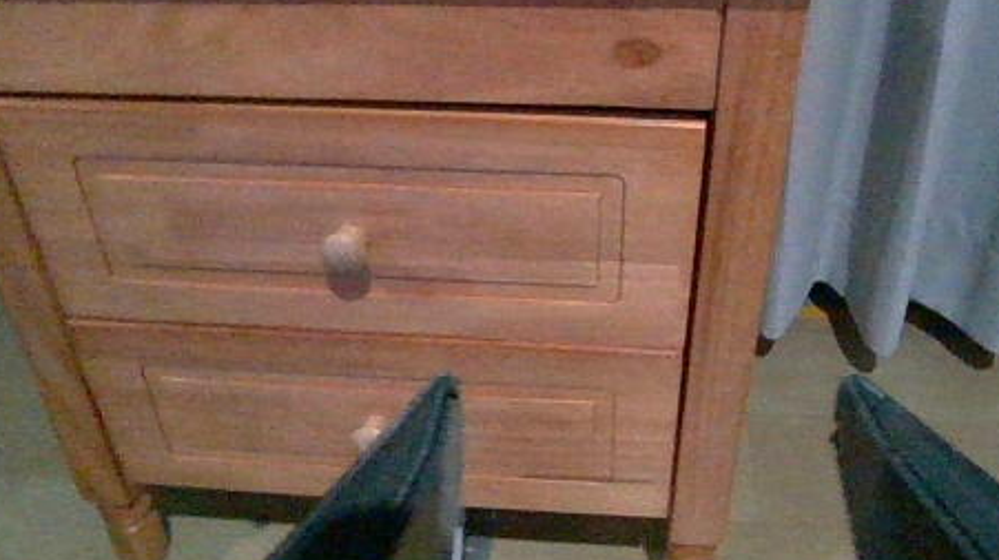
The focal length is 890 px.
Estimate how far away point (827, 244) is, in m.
0.913
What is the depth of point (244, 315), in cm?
53.2
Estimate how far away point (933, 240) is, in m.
0.869
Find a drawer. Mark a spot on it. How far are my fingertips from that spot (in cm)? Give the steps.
Where the fingertips would meet: pixel (641, 407), depth ≈ 10.0 cm
Drawer: pixel (353, 224), depth ≈ 49.0 cm
Ahead = object depth − fingertip depth = 49.0 − 10.0 = 39.0 cm
Right of the fingertips ≈ -12.9 cm
Down from the fingertips ≈ -1.4 cm
Straight-line distance = √(ahead² + right² + down²) = √(39.0² + (-12.9)² + (-1.4)²) = 41.1 cm
